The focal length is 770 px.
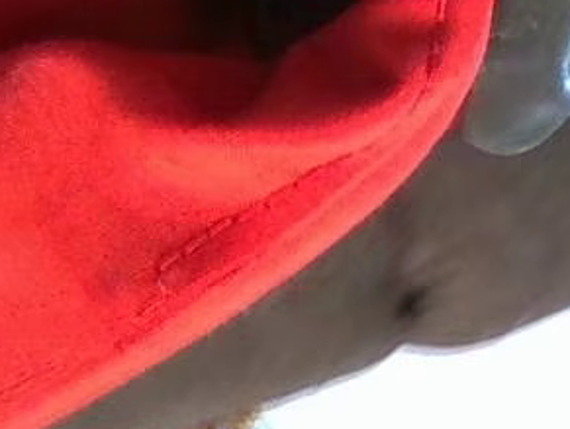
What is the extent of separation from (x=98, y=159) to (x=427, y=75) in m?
0.026

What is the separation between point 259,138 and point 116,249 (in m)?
0.015

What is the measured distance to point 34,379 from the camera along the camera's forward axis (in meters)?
0.064

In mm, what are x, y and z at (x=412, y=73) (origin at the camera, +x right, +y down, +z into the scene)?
(9, -10, 54)

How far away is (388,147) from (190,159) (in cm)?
1.5

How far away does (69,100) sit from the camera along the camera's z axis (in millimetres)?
59

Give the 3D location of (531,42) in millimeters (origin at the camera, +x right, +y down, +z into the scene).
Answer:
(22, -15, 66)

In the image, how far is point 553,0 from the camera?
0.061 metres

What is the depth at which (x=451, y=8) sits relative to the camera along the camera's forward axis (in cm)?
5.5

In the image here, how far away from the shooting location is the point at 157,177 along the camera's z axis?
0.194ft

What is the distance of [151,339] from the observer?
6.3 cm

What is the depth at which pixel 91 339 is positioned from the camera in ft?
0.208

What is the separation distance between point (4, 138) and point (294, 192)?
0.022 metres

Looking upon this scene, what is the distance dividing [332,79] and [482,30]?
0.039 ft

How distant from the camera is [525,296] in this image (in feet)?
2.064

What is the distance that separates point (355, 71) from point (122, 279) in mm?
24

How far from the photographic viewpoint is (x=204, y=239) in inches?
2.36

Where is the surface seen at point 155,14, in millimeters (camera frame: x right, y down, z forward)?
(-12, -18, 70)
